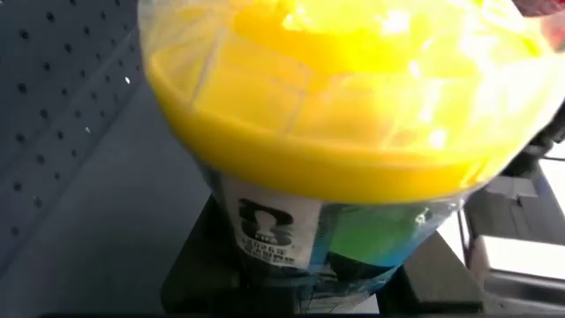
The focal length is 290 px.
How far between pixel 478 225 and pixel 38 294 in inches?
21.61

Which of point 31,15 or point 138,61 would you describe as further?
point 138,61

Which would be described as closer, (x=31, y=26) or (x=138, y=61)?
(x=31, y=26)

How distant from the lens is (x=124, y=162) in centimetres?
27.4

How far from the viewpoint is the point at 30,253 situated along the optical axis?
0.221 metres

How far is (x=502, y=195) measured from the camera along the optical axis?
0.487 m

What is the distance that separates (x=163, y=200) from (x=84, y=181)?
75mm

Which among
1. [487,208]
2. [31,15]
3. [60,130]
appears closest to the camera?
[31,15]

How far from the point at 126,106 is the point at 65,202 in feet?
0.402

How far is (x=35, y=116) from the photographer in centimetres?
21.6

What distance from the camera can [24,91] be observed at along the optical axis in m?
0.206

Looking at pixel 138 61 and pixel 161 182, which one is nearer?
pixel 161 182

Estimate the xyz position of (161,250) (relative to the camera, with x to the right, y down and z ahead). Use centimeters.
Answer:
(-9.4, 6.7, 23.0)

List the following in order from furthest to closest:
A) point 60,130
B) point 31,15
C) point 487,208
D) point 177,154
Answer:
point 487,208, point 177,154, point 60,130, point 31,15

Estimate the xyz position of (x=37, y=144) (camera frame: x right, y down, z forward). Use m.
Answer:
(-0.185, -0.016, 0.220)

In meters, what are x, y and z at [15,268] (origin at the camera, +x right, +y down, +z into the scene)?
(-0.196, 0.076, 0.215)

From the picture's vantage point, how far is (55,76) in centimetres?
22.6

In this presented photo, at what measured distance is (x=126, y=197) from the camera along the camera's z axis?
0.253 meters

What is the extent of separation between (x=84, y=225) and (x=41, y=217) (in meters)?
0.032

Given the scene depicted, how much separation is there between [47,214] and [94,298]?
0.084 metres

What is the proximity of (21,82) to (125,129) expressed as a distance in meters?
0.103

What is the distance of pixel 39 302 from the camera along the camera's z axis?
8.10 inches

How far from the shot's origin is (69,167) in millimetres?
252
